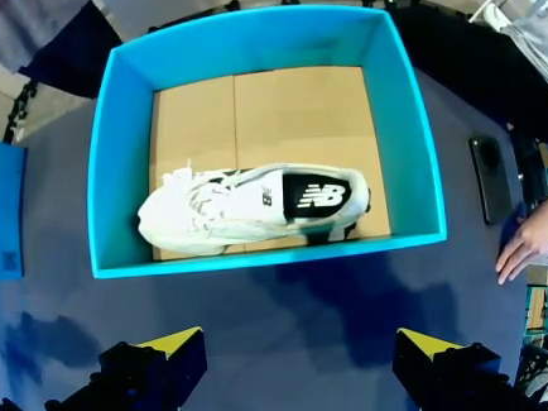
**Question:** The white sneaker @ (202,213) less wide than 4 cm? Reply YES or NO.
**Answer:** NO

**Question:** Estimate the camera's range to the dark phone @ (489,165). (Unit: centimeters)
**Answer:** 38.0 cm

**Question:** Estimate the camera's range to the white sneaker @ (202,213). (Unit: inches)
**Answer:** 10.8 in

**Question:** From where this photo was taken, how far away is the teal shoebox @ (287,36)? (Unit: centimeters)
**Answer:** 28.7 cm

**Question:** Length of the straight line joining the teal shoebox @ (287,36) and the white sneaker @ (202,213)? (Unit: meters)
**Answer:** 0.263 m

